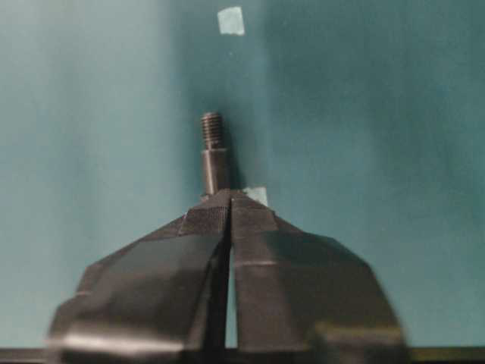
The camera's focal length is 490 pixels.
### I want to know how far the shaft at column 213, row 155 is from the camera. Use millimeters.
around 254 millimeters

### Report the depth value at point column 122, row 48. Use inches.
around 10.1 inches

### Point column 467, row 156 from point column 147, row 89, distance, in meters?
around 0.175 meters

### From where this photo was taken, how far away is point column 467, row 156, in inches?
around 10.4 inches

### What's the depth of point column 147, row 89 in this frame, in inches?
around 10.2 inches

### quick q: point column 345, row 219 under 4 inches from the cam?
no

